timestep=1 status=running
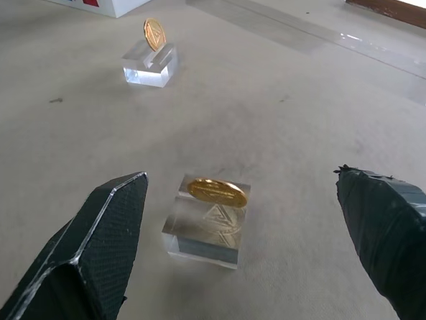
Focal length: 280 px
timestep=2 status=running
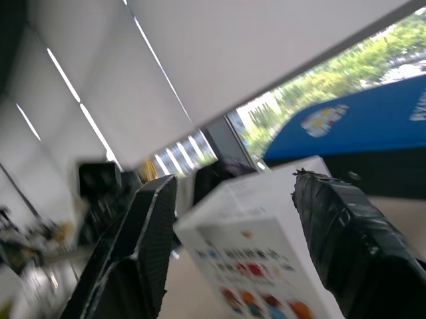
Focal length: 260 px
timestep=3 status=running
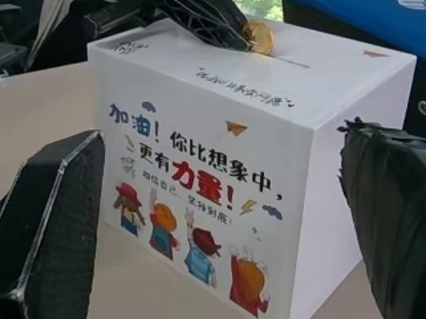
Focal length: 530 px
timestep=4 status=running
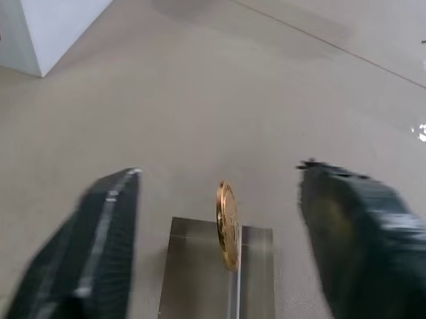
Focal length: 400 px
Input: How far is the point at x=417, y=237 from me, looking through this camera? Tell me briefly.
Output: The point at x=417, y=237 sits about 7.0 centimetres away.
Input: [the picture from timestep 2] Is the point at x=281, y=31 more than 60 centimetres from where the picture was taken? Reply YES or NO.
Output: YES
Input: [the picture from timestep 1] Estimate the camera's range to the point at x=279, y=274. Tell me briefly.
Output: Somewhere near 11.5 centimetres.
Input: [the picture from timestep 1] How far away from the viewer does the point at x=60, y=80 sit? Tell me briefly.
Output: 21.1 centimetres.
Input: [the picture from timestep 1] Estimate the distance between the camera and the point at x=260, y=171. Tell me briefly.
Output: Approximately 15.1 centimetres.
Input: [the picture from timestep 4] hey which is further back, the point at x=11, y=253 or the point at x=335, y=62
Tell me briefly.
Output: The point at x=335, y=62.
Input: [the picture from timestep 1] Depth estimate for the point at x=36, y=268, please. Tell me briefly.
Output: It's about 5.8 centimetres away.
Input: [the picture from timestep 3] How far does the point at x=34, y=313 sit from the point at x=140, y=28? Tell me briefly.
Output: About 29.9 centimetres, straight-line.
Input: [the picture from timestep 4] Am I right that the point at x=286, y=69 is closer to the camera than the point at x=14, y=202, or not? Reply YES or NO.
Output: NO
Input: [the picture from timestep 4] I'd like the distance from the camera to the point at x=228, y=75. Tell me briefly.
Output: 17.8 centimetres or so.
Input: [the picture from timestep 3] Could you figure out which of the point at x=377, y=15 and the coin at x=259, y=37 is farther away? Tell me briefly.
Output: That would be the point at x=377, y=15.
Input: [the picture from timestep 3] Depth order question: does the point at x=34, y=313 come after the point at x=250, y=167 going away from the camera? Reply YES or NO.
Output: NO
